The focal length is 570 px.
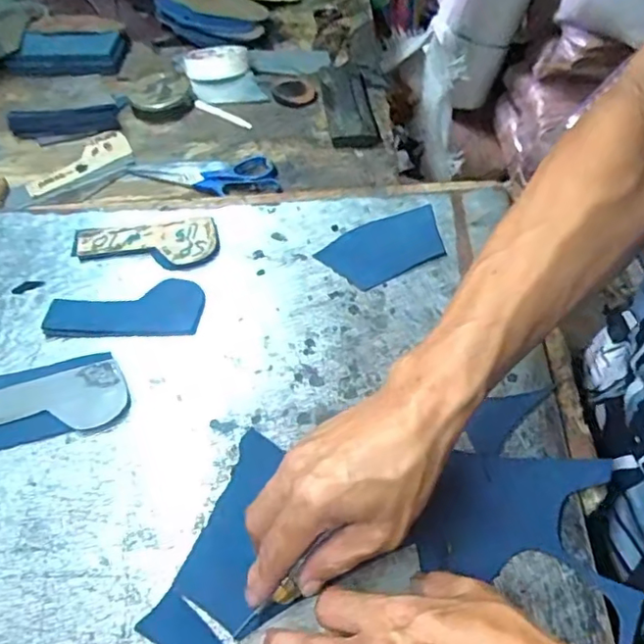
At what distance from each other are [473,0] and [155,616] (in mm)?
2008

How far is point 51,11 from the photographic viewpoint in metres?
0.868

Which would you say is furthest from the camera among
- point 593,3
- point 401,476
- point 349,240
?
point 593,3

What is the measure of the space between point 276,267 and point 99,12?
623 mm

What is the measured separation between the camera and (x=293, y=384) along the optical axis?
448 millimetres

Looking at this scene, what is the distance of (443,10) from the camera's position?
2.003 m

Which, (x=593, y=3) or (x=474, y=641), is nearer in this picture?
(x=474, y=641)

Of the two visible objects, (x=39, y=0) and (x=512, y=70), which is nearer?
(x=39, y=0)

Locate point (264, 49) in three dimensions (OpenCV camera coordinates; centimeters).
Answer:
(-8.2, -38.8, 81.9)

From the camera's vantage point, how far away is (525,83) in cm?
200.7

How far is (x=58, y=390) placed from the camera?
1.466 feet

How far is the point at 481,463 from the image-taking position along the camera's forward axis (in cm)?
39.6

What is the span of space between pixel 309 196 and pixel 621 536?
0.395 m

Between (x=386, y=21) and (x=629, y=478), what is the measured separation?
2.973 feet

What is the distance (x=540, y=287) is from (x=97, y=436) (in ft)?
1.066

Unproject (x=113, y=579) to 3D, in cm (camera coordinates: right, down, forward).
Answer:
(-13.4, 16.5, 36.6)

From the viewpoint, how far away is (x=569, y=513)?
0.373 metres

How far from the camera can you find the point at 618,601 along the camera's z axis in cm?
34.3

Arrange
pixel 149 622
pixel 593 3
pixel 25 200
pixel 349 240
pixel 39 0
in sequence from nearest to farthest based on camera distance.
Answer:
pixel 149 622, pixel 349 240, pixel 25 200, pixel 39 0, pixel 593 3

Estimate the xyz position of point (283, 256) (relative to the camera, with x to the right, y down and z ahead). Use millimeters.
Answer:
(-35, -60, 526)

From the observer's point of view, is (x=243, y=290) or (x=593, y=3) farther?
(x=593, y=3)

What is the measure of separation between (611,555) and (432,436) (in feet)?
0.778

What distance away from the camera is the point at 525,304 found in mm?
321
